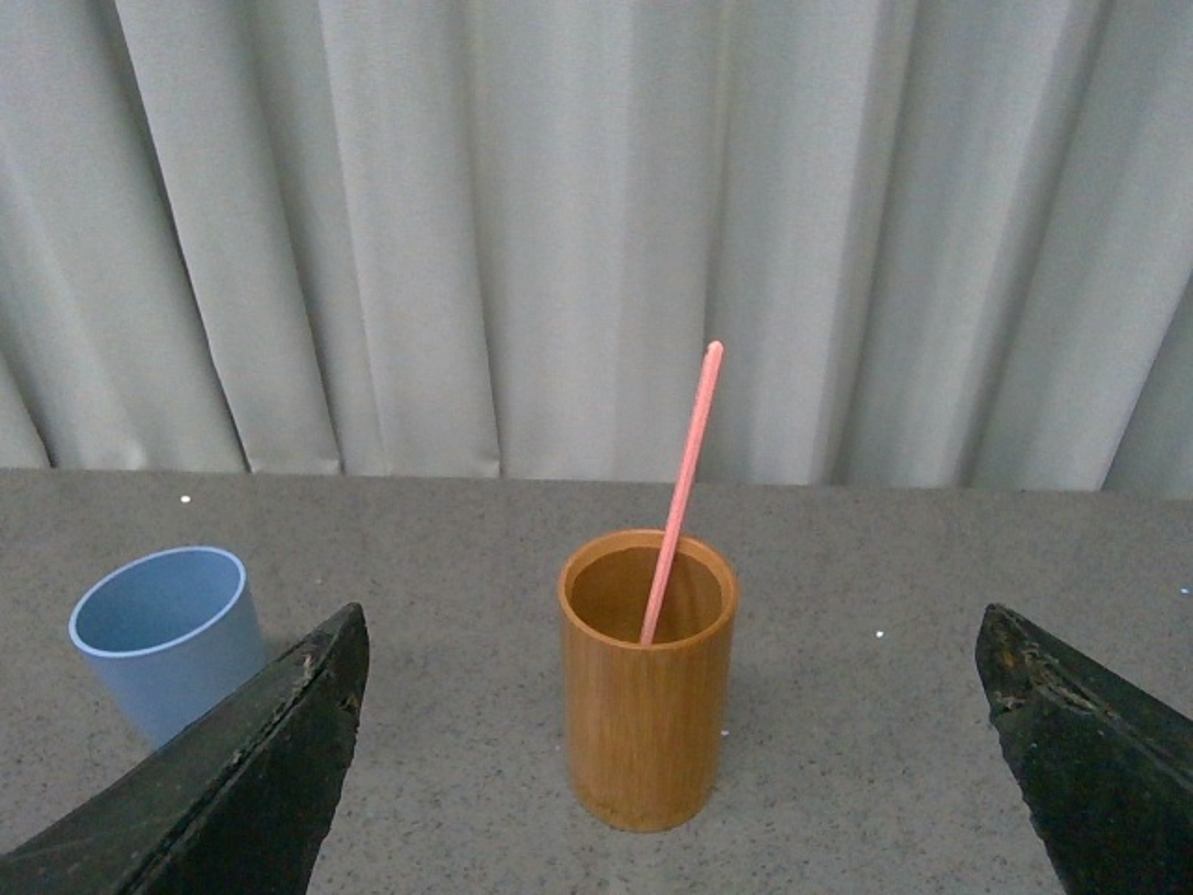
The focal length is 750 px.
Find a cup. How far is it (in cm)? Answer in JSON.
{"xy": [644, 707], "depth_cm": 32.2}
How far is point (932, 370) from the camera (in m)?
0.610
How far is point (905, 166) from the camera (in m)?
0.558
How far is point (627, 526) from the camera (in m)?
0.587
